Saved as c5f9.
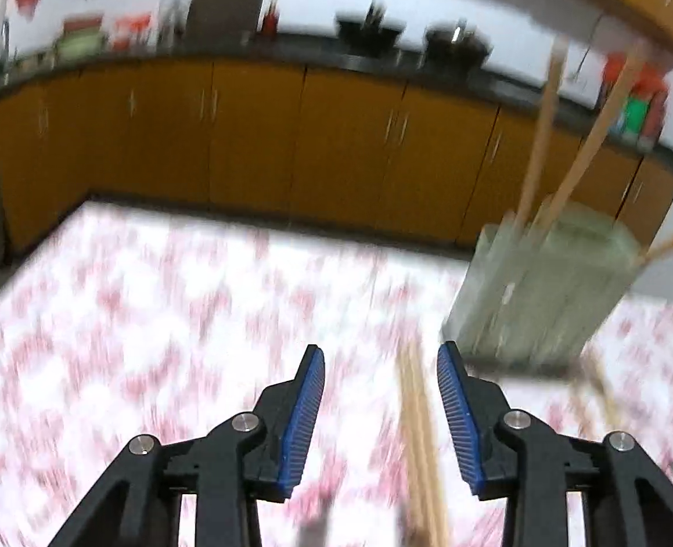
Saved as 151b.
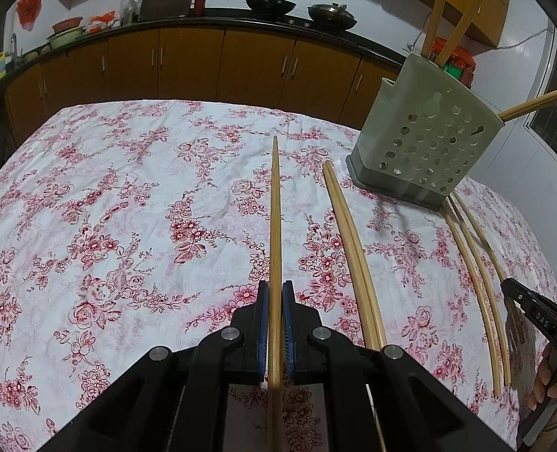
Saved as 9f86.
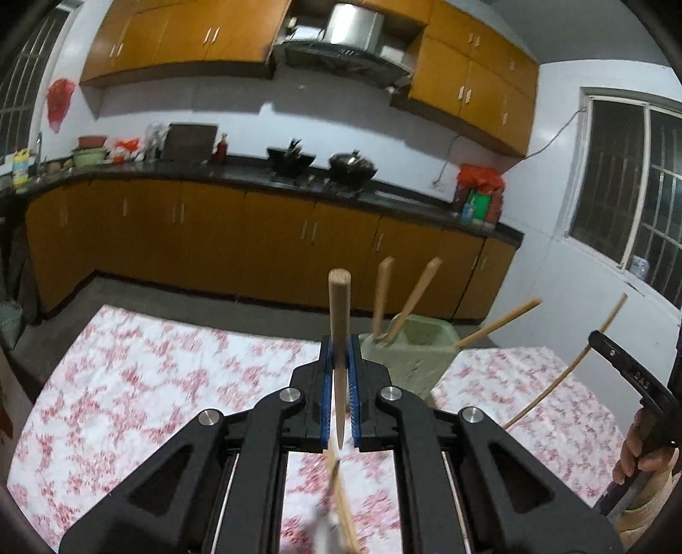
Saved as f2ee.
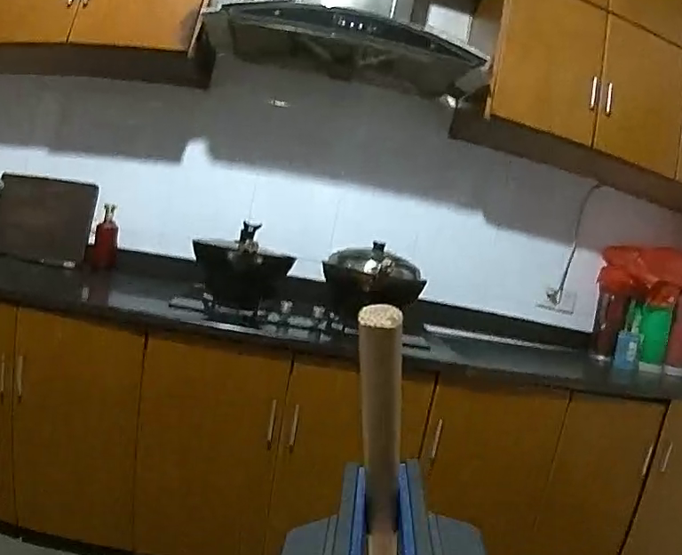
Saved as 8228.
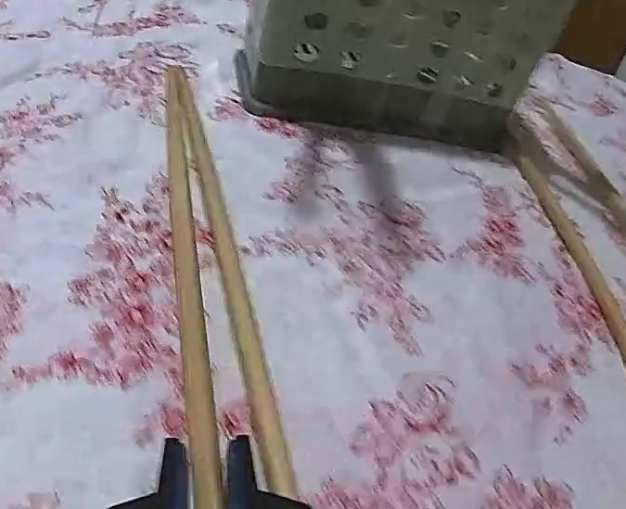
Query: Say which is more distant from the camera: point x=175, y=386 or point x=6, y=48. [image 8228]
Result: It's point x=6, y=48.
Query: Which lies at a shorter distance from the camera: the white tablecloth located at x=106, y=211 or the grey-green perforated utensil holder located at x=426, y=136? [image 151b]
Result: The white tablecloth, I think.
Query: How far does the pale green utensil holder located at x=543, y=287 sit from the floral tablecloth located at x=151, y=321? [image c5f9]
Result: Approximately 0.324 metres.
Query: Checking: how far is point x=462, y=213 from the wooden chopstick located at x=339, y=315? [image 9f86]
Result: 2.062 metres
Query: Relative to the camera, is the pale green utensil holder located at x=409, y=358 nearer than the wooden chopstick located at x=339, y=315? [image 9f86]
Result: No
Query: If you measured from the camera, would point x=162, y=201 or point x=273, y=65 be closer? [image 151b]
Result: The closer one is point x=162, y=201.
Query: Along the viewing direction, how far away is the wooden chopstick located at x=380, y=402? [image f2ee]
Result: I'd estimate 0.100 metres.
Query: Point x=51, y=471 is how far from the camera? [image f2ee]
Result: Depth: 1.312 metres.
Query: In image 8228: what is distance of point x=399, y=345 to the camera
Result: Somewhere near 0.168 metres.
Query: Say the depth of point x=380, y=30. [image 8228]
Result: I'd estimate 0.216 metres.
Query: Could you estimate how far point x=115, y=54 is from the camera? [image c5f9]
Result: Roughly 1.185 metres.
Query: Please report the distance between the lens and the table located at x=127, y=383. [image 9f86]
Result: It's roughly 0.260 metres from the lens.
